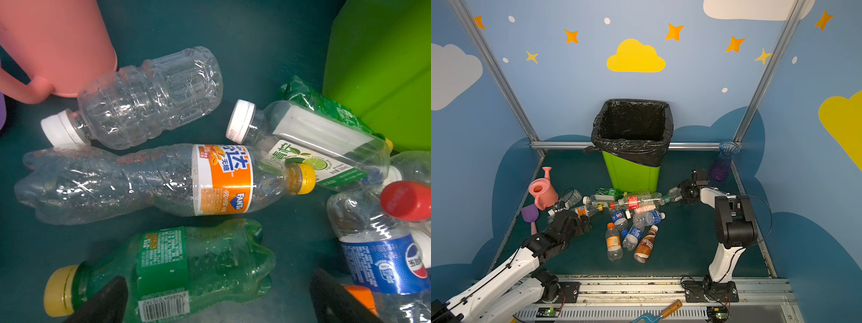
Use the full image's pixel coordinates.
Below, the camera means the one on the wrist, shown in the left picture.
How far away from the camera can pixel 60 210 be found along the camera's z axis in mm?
126

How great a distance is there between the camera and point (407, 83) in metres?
0.191

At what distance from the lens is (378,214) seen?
0.160 metres

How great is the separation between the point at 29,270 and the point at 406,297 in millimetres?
318

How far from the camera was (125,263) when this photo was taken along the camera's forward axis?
11.8 centimetres

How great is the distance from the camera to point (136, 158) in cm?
14.9

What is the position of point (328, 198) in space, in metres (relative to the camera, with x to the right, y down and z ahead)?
(0.140, 0.044, 0.222)

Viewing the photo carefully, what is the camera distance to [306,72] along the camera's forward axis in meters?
0.290

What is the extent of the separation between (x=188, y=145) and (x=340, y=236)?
7.10 inches

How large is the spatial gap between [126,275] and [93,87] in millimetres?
140

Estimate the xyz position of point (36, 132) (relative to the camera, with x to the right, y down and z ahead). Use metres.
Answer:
(-0.183, -0.027, 0.186)

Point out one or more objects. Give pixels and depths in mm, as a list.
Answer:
- orange-label Fanta bottle (157, 182): 141 mm
- yellow cap (60, 291): 112 mm

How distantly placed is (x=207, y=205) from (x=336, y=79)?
0.246 metres

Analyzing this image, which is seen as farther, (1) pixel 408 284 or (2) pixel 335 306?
(1) pixel 408 284

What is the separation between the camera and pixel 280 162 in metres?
0.174

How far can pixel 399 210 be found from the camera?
0.143 metres

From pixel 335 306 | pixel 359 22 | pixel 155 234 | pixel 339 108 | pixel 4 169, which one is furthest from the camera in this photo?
pixel 359 22

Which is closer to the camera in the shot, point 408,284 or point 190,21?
point 408,284
